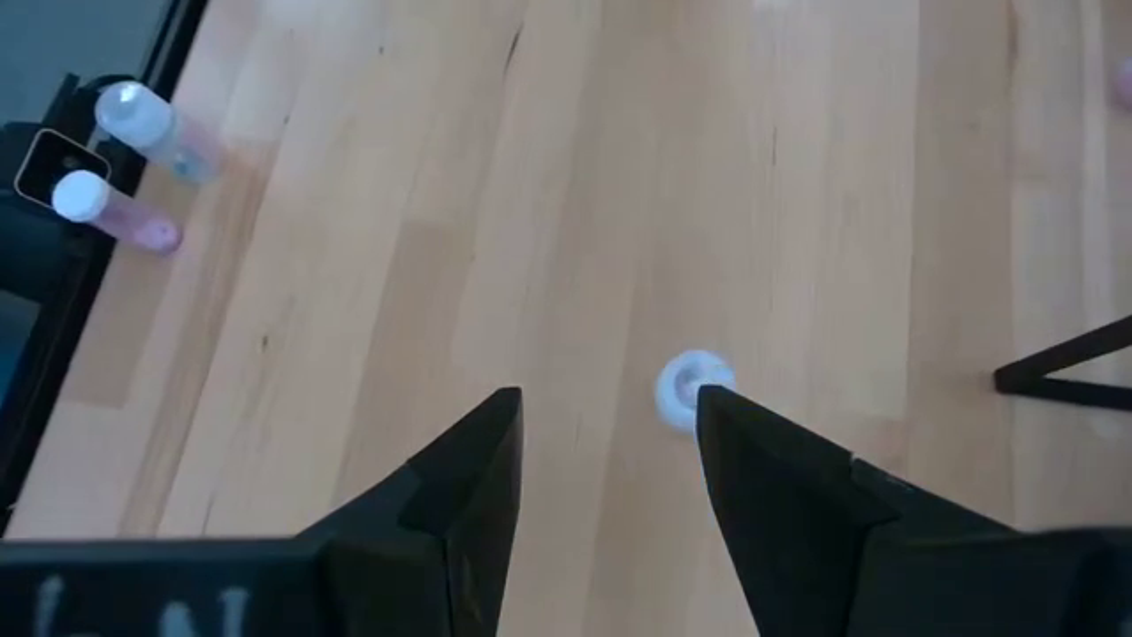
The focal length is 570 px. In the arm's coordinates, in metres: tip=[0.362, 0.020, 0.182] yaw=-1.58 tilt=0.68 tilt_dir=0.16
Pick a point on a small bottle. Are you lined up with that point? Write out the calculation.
Small bottle: at (89, 202)
Spot straight below the gripper: (635, 464)
Offset right in the picture ~ -0.278 m
Offset up in the picture ~ 0.129 m
Picture right, in the arm's axes = (cos(yaw), sin(yaw)) = (cos(-1.58), sin(-1.58)) = (-0.009, -1.000)
Picture up, in the arm's axes = (-sin(yaw), cos(yaw)) = (1.000, -0.009)
Move = offset right * picture right + offset up * picture up = -0.278 * (-0.009, -1.000) + 0.129 * (1.000, -0.009) = (0.132, 0.277) m
Target = tip + move = (0.362, 0.020) + (0.132, 0.277) = (0.494, 0.297) m
Length of the move = sqrt(0.132**2 + 0.277**2) = 0.307 m
Lined up (within 0.02 m)? 0.307 >= 0.02, so no
